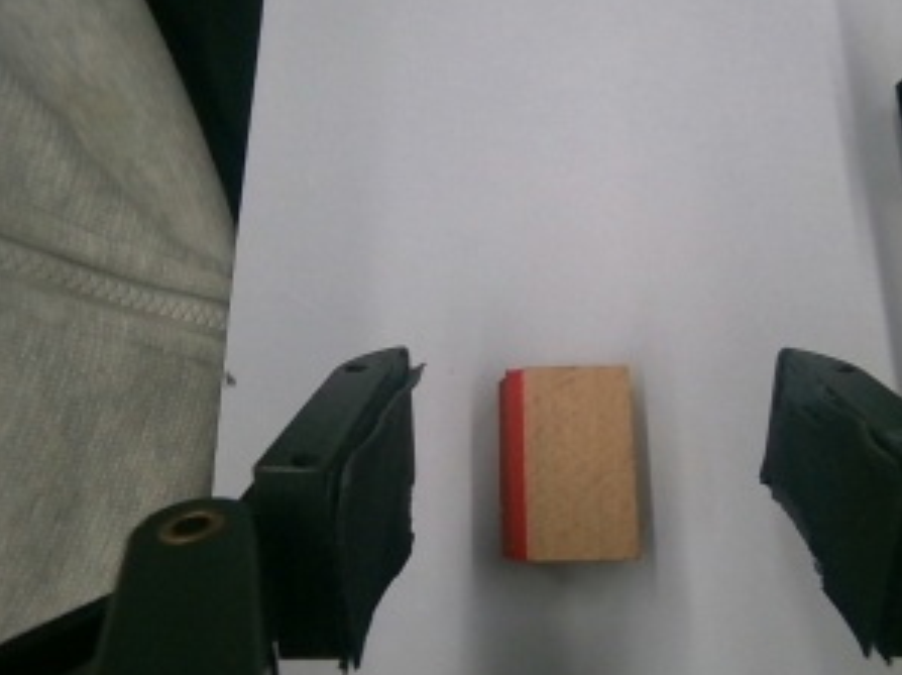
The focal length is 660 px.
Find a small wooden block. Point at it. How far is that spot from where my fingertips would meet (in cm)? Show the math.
Where the fingertips would meet: pixel (589, 389), depth ≈ 11.2 cm
Small wooden block: pixel (567, 485), depth ≈ 11.9 cm
Ahead = object depth - fingertip depth = 11.9 - 11.2 = 0.7 cm
Right of the fingertips ≈ -0.3 cm
Down from the fingertips ≈ 1.8 cm
Straight-line distance = √(ahead² + right² + down²) = √(0.7² + (-0.3)² + 1.8²) = 2.0 cm
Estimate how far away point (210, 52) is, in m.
0.259
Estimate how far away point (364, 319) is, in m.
0.144
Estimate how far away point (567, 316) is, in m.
0.143
